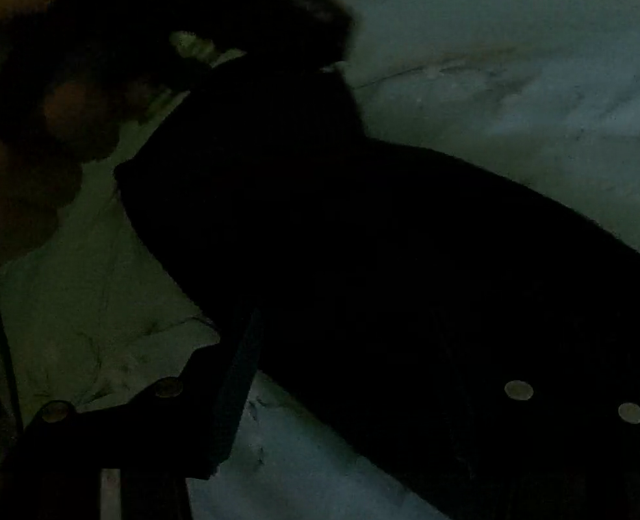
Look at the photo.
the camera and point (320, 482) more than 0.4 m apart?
no
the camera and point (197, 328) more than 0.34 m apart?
no
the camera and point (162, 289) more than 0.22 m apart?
yes
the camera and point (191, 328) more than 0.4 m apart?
no
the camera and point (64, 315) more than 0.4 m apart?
no
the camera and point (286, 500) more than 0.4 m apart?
no
